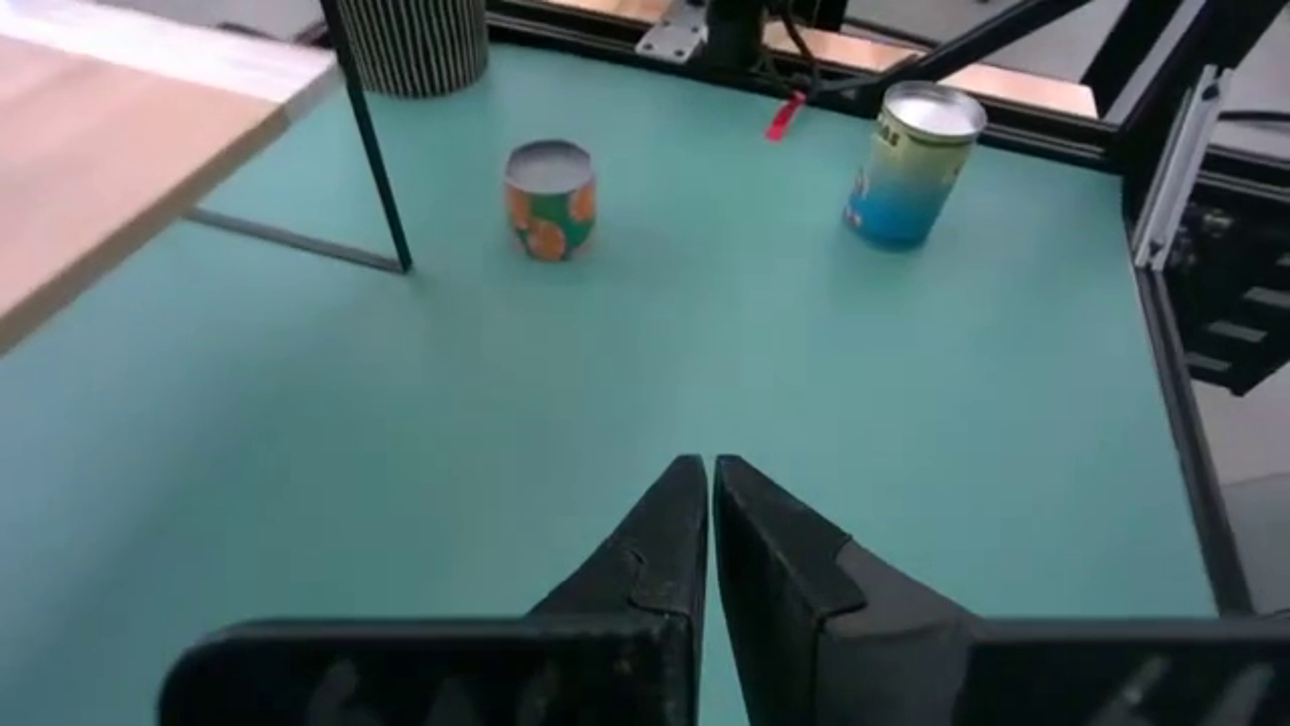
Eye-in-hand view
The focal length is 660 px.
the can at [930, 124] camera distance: 0.43 meters
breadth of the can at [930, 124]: 0.06 meters
